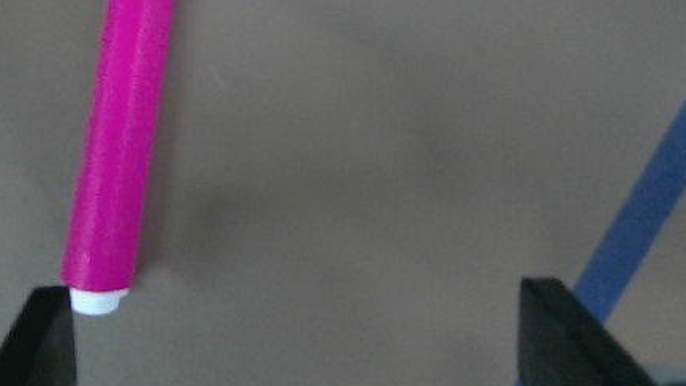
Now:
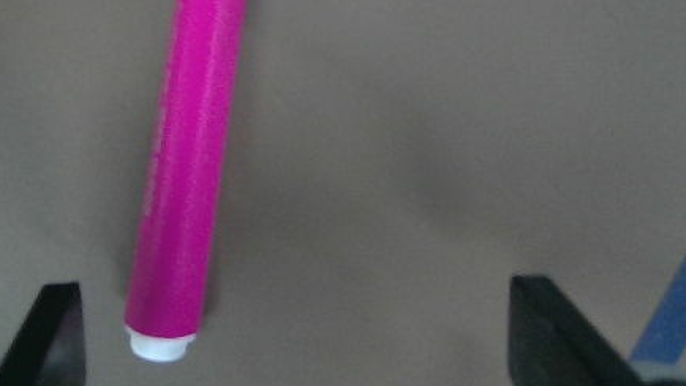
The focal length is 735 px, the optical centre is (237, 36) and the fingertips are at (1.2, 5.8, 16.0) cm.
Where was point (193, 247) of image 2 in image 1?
[123, 205]
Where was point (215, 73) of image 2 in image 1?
[145, 45]
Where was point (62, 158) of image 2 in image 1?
[10, 124]
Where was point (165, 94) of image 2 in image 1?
[99, 64]
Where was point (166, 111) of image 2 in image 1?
[100, 80]
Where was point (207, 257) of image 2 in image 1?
[140, 214]
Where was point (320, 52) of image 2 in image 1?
[253, 24]
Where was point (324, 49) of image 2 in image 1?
[258, 21]
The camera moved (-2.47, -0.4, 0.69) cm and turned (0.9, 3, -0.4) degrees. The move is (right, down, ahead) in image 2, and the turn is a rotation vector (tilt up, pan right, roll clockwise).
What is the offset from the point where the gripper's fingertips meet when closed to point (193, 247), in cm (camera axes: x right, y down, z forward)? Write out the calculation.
In image 1: (123, 205)
Lens distortion: small
With the camera's turn undone = (123, 205) rotated by (-0.9, -3, 0.4) degrees = (81, 218)
Shift in x = 81 − 193 = -112 px
Pixels from centre = 81 − 237 = -156 px
Depth = (focal length × move right − pixels from centre × move ahead) ÷ shift = (735 × (-2.47) − (-156) × 0.69) ÷ (-112) = (-1815.45 − (-107.64)) ÷ (-112) = -1707.81 ÷ (-112) = 15.2 cm
Right of the camera = (x − centre x) × depth ÷ focal length = (193 − 237) × 15.2 ÷ 735 = -0.9 cm
Down from the camera = (y − centre y) × depth ÷ focal length = (247 − 36) × 15.2 ÷ 735 = 4.4 cm
Offset = (right, down, depth) − fingertips = (-0.9, 4.4, 15.2) − (1.2, 5.8, 16.0) = (-2.1, -1.4, -0.8) cm
Between the fingers? maybe
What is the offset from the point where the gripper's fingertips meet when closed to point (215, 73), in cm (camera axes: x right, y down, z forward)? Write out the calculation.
In image 1: (145, 45)
Lens distortion: small
With the camera's turn undone = (145, 45) rotated by (-0.9, -3, 0.4) degrees = (105, 56)
Shift in x = 105 − 215 = -110 px
Pixels from centre = 105 − 237 = -132 px
Depth = (focal length × move right − pixels from centre × move ahead) ÷ shift = (735 × (-2.47) − (-132) × 0.69) ÷ (-110) = (-1815.45 − (-91.08)) ÷ (-110) = -1724.37 ÷ (-110) = 15.7 cm
Right of the camera = (x − centre x) × depth ÷ focal length = (215 − 237) × 15.7 ÷ 735 = -0.5 cm
Down from the camera = (y − centre y) × depth ÷ focal length = (73 − 36) × 15.7 ÷ 735 = 0.8 cm
Offset = (right, down, depth) − fingertips = (-0.5, 0.8, 15.7) − (1.2, 5.8, 16.0) = (-1.7, -5.0, -0.3) cm
Between the fingers? no
